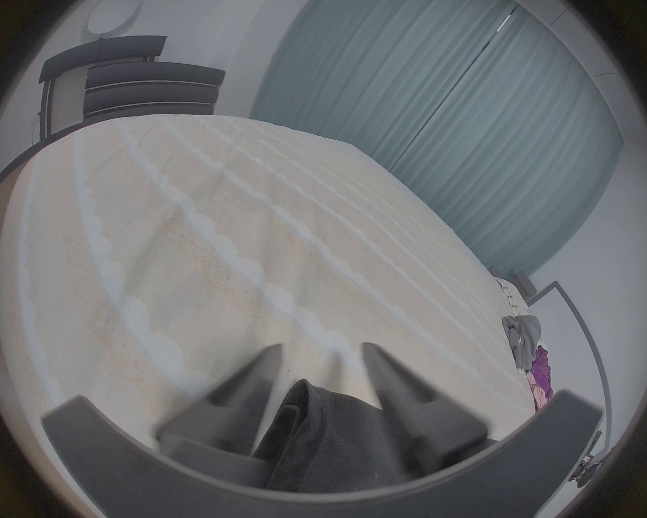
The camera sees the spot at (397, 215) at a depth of forty-one centimetres.
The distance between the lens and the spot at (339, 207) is twenty-seven centimetres.
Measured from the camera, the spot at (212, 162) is nineteen centimetres away.
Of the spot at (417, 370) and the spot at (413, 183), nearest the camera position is the spot at (417, 370).
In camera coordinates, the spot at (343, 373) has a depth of eleven centimetres.
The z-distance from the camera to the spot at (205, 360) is eight centimetres.
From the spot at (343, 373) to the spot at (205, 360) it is nine centimetres.
